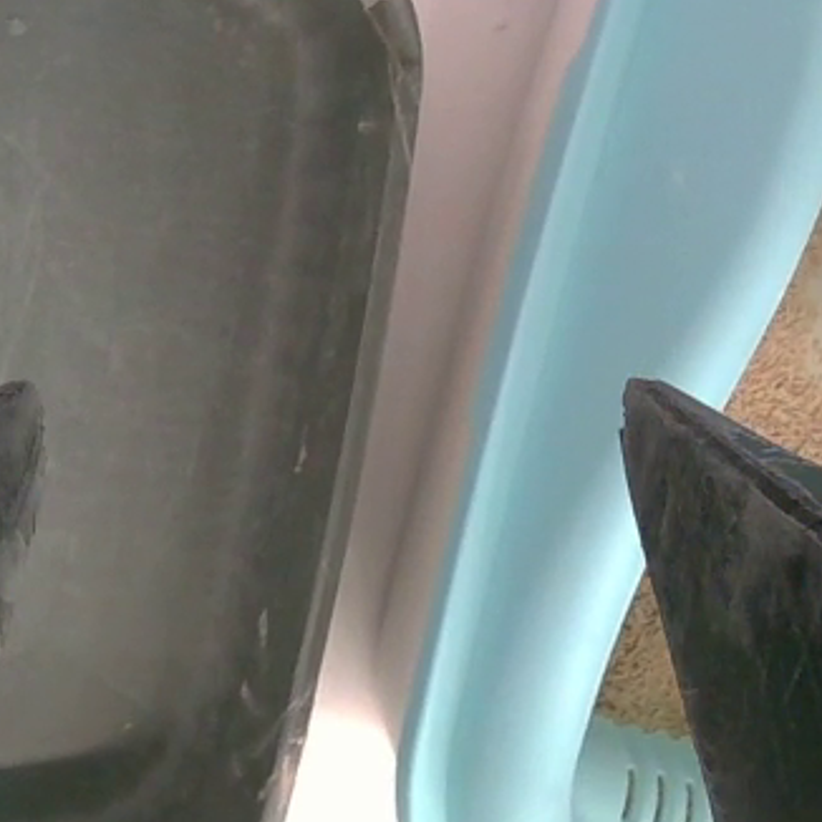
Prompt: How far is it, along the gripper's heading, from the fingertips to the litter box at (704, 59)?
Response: approximately 0.167 m

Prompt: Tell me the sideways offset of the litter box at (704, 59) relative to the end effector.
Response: 0.115 m right

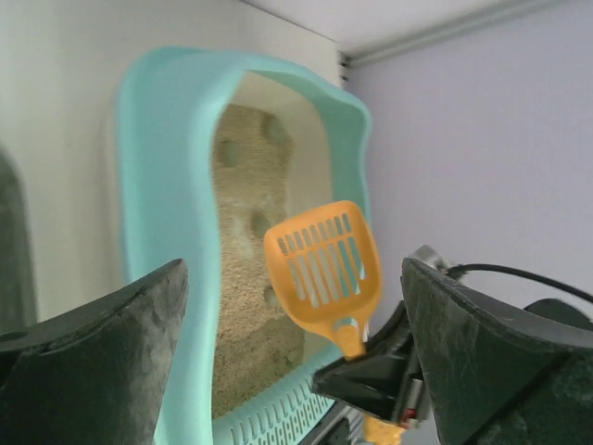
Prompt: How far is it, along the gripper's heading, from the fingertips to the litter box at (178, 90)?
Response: approximately 0.182 m

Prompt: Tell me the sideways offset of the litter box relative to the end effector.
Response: 0.092 m left

